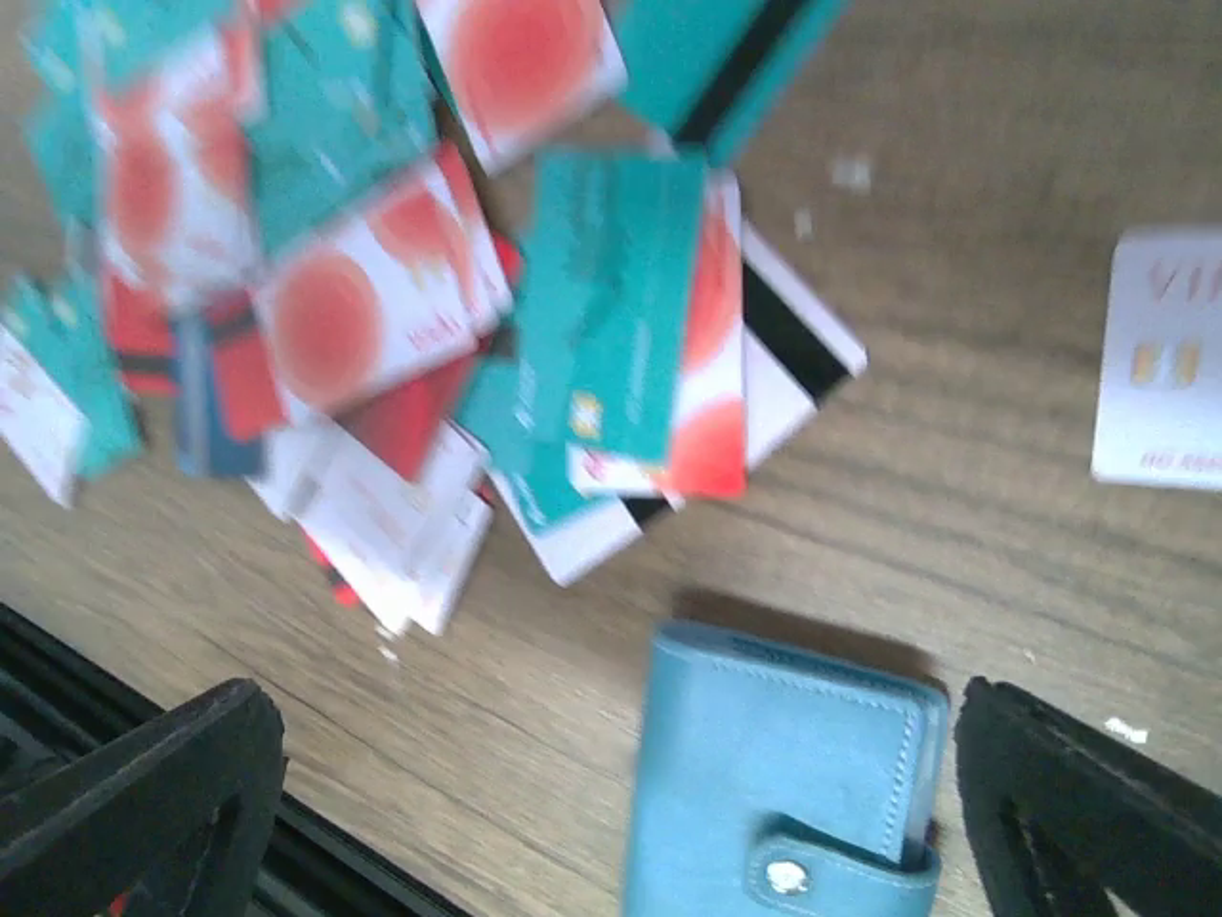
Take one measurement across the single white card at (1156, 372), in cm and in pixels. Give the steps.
Actual span ≈ 5.5 cm
Edge pixels: (1156, 228), (1156, 486)
Span in the image = 486 - 228 = 258 px
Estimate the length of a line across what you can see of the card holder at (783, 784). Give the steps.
Actual span ≈ 7.7 cm
Edge pixels: (637, 766), (934, 795)
Span in the image = sqrt((934 - 637)^2 + (795 - 766)^2) = 298 px
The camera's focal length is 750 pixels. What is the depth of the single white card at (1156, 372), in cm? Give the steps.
Distance = focal length * actual span / span in the image = 750 * 5.5 / 258 = 16.0 cm
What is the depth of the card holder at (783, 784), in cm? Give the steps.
Distance = focal length * actual span / span in the image = 750 * 7.7 / 298 = 19.4 cm
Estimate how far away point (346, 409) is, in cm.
25.8
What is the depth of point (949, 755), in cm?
18.8
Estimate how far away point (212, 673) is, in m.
0.319
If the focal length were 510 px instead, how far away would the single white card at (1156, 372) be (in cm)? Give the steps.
Distance = focal length * actual span / span in the image = 510 * 5.5 / 258 = 10.9 cm
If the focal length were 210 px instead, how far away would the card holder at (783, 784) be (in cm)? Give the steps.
Distance = focal length * actual span / span in the image = 210 * 7.7 / 298 = 5.4 cm
